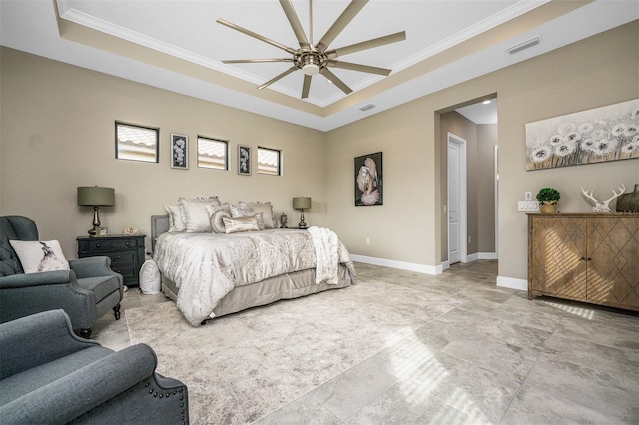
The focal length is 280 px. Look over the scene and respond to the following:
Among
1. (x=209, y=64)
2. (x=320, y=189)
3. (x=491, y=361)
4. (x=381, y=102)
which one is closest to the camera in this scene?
(x=491, y=361)

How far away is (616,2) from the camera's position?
102 inches

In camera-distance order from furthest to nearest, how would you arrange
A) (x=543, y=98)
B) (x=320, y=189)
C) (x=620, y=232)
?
(x=320, y=189)
(x=543, y=98)
(x=620, y=232)

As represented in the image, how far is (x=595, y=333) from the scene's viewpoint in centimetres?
231

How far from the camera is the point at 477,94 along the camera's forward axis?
401 centimetres

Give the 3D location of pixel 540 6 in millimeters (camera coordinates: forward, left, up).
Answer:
(2885, -2316, 2159)

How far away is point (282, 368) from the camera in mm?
1836

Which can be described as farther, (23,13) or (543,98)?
(543,98)

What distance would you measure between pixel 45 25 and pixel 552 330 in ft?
18.8

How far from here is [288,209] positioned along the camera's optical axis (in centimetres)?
590

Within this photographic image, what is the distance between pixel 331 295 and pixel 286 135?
3.73 m

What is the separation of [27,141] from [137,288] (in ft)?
7.30

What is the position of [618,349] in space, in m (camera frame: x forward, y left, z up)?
(2.04, -2.21, -1.02)

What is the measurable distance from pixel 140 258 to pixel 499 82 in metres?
5.49

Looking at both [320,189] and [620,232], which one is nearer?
[620,232]

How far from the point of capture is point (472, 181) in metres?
6.02

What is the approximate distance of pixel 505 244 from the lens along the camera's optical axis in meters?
3.73

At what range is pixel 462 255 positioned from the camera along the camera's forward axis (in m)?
5.75

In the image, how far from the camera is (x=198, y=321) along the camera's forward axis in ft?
8.13

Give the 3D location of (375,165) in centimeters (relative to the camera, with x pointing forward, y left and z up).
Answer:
(548, -112, 94)

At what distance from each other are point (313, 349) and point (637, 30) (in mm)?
4454

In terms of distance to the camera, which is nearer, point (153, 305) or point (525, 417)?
point (525, 417)

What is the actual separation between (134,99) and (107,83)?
1.13 ft
